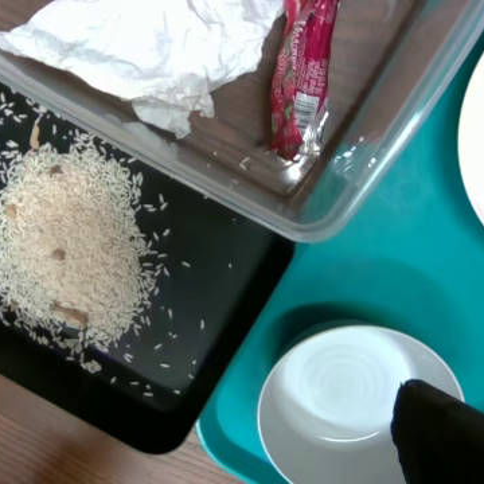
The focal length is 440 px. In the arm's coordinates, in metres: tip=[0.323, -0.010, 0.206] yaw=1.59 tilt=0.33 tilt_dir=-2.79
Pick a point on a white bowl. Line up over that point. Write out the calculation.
White bowl: pixel (336, 378)
Going straight down, the gripper lands at: (223, 243)
Error right in the picture ≈ 0.080 m
Error up in the picture ≈ -0.092 m
Picture right, in the arm's axes = (cos(yaw), sin(yaw)) = (cos(1.59), sin(1.59)) = (-0.019, 1.000)
Picture up, in the arm's axes = (-sin(yaw), cos(yaw)) = (-1.000, -0.019)
Move = error right * picture right + error up * picture up = 0.080 * (-0.019, 1.000) + (-0.092) * (-1.000, -0.019) = (0.090, 0.082) m
Target = tip + move = (0.323, -0.010) + (0.090, 0.082) = (0.413, 0.072) m
Length of the move = sqrt(0.090^2 + 0.082^2) = 0.122 m
Lined up to begin with (within 0.02 m)? 0.122 >= 0.02, so no
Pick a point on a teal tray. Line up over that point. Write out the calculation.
Teal tray: pixel (414, 273)
Going straight down, the gripper lands at: (223, 243)
Error right in the picture ≈ 0.128 m
Error up in the picture ≈ -0.016 m
Picture right, in the arm's axes = (cos(yaw), sin(yaw)) = (cos(1.59), sin(1.59)) = (-0.019, 1.000)
Picture up, in the arm's axes = (-sin(yaw), cos(yaw)) = (-1.000, -0.019)
Move = error right * picture right + error up * picture up = 0.128 * (-0.019, 1.000) + (-0.016) * (-1.000, -0.019) = (0.014, 0.128) m
Target = tip + move = (0.323, -0.010) + (0.014, 0.128) = (0.337, 0.118) m
Length of the move = sqrt(0.014^2 + 0.128^2) = 0.129 m
Lined up to begin with (within 0.02 m)? 0.129 >= 0.02, so no
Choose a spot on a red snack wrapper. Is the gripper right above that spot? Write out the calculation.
Red snack wrapper: pixel (300, 78)
Going straight down, the gripper lands at: (223, 243)
Error right in the picture ≈ 0.042 m
Error up in the picture ≈ 0.101 m
Picture right, in the arm's axes = (cos(yaw), sin(yaw)) = (cos(1.59), sin(1.59)) = (-0.019, 1.000)
Picture up, in the arm's axes = (-sin(yaw), cos(yaw)) = (-1.000, -0.019)
Move = error right * picture right + error up * picture up = 0.042 * (-0.019, 1.000) + 0.101 * (-1.000, -0.019) = (-0.102, 0.040) m
Target = tip + move = (0.323, -0.010) + (-0.102, 0.040) = (0.221, 0.030) m
Length of the move = sqrt((-0.102)^2 + 0.040^2) = 0.110 m
Lined up (within 0.02 m)? 0.110 >= 0.02, so no
